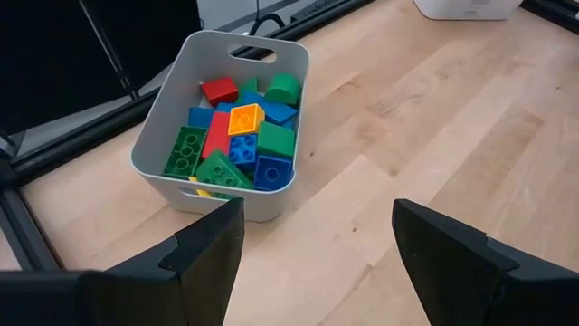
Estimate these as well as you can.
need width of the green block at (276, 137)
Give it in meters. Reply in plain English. Maybe 0.039 m.
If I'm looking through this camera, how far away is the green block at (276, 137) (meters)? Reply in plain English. 0.303 m or so.
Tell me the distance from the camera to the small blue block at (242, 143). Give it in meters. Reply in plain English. The depth is 0.305 m.
